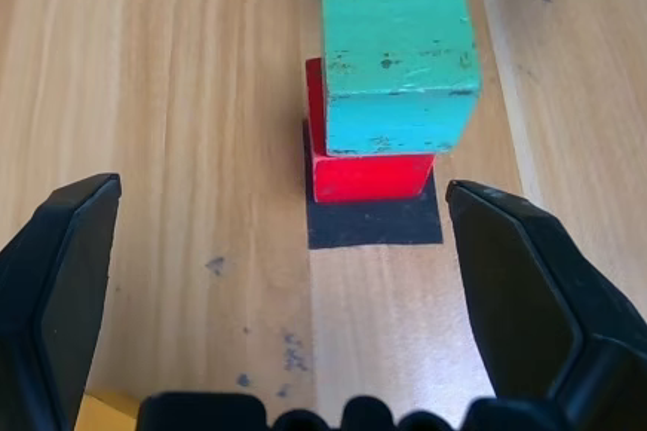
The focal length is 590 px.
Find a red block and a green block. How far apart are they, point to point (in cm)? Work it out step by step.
Red block: pixel (389, 176), depth ≈ 21.1 cm
Green block: pixel (399, 57), depth ≈ 16.6 cm
Difference in the image plane ≈ 3.5 cm
Depth difference = 21.1 - 16.6 = 4.5 cm
Straight-line distance = sqrt(difference in the image plane^2 + depth difference^2) = sqrt(3.5^2 + 4.5^2) = 5.7 cm
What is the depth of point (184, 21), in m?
0.282
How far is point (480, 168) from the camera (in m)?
0.233
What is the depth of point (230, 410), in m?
0.063
